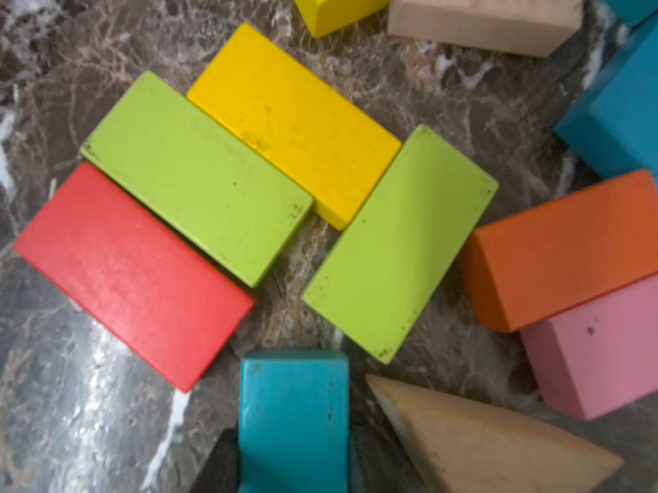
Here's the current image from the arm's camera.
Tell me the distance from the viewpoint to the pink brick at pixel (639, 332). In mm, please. Its depth is about 104 mm.
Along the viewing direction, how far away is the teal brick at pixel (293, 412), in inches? I'd say 3 in.
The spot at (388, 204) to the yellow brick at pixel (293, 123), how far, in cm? Roughly 4 cm.
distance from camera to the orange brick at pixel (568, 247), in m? That's 0.10 m.
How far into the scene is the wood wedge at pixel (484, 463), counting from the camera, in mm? Looks like 77 mm.
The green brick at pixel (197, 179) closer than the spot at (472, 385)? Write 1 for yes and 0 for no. 1
